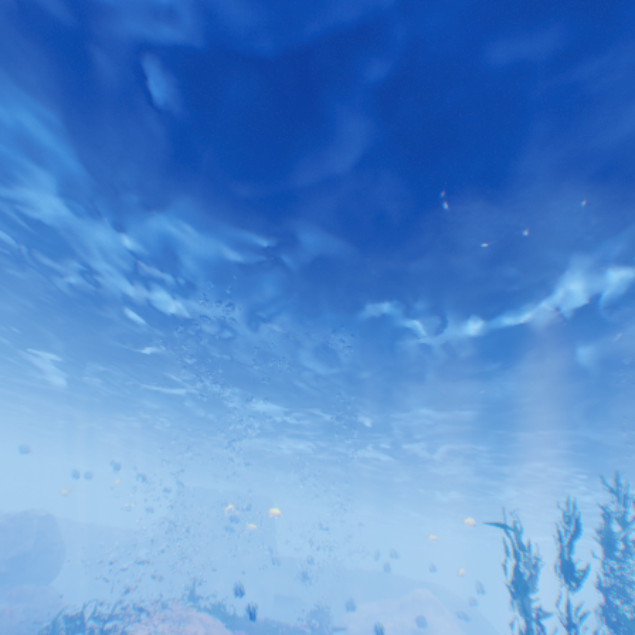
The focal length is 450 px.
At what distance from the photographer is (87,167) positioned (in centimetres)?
977

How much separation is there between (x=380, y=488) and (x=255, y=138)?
34272 mm

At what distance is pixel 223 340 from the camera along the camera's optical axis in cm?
1654

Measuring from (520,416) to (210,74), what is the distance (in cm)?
1697

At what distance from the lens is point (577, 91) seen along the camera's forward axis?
293 inches

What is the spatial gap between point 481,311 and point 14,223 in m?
12.8

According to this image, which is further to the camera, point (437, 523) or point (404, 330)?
point (437, 523)

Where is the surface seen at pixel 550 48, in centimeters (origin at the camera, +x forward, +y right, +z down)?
(698, 314, -364)

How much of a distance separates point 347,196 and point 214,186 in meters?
2.84

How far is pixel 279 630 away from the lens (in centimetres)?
1900

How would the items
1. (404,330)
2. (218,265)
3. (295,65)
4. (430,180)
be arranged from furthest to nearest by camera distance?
1. (404,330)
2. (218,265)
3. (430,180)
4. (295,65)

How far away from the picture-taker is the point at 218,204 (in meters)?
10.3

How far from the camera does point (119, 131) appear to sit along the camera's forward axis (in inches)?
348

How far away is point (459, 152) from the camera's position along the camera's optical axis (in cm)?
855

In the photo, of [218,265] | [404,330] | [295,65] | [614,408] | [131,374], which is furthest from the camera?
[131,374]

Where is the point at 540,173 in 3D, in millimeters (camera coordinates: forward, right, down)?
(8769, 3881, -2490)

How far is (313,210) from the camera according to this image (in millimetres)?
10153

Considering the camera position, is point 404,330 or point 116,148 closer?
point 116,148

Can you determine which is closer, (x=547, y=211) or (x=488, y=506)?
(x=547, y=211)

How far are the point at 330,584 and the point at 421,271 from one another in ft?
109

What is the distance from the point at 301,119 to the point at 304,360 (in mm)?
10212

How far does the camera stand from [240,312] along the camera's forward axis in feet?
47.6

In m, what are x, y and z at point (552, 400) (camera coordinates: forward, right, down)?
(17.20, 8.37, 3.08)
